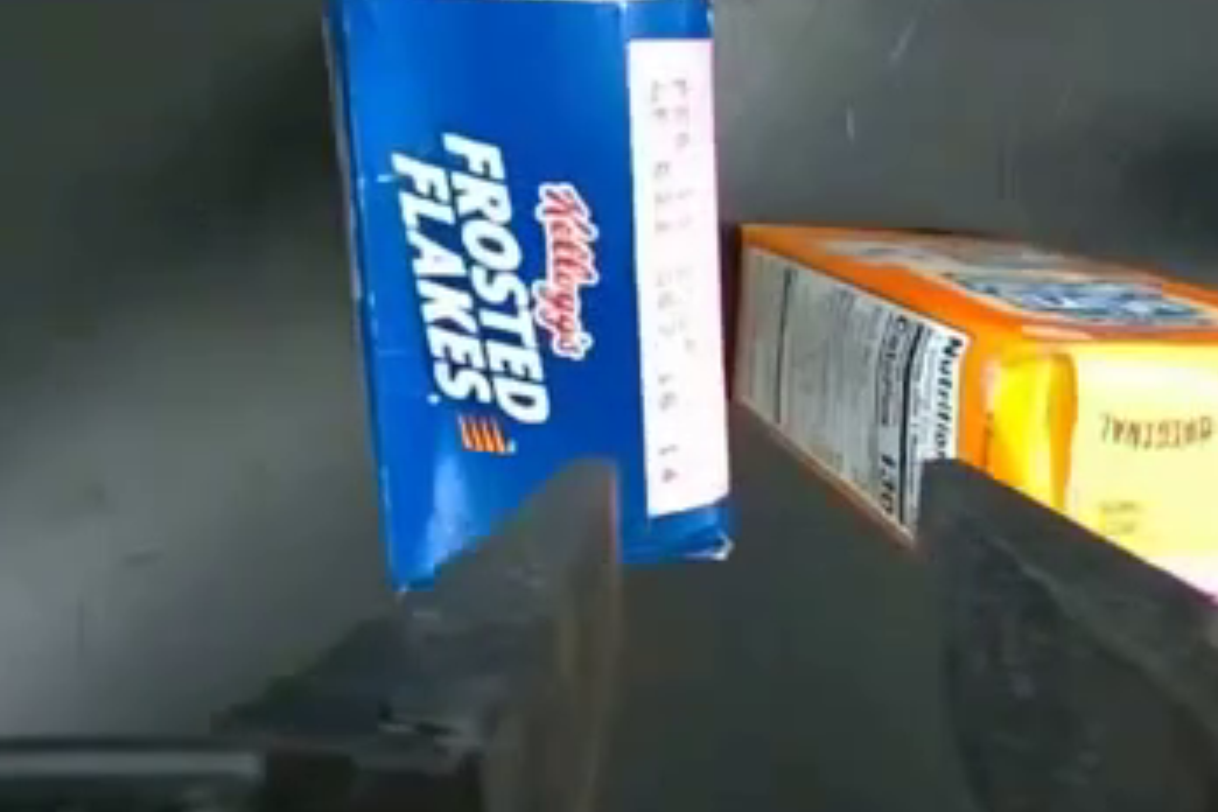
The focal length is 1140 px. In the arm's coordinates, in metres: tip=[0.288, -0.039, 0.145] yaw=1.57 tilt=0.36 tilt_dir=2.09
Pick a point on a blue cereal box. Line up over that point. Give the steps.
Blue cereal box: at (523, 47)
Spot straight below the gripper: (710, 453)
Offset right in the image: about -0.020 m
Offset up in the image: about 0.044 m
Image right, in the arm's axes = (cos(yaw), sin(yaw)) = (cos(1.57), sin(1.57)) = (0.001, 1.000)
Image up, in the arm's axes = (-sin(yaw), cos(yaw)) = (-1.000, 0.001)
Move = offset right * image right + offset up * image up = -0.020 * (0.001, 1.000) + 0.044 * (-1.000, 0.001) = (-0.044, -0.020) m
Goal = tip + move = (0.288, -0.039) + (-0.044, -0.020) = (0.244, -0.059) m
Length of the move = sqrt((-0.044)^2 + (-0.020)^2) = 0.048 m
Lined up before the move (within 0.02 m)? 0.048 >= 0.02, so no
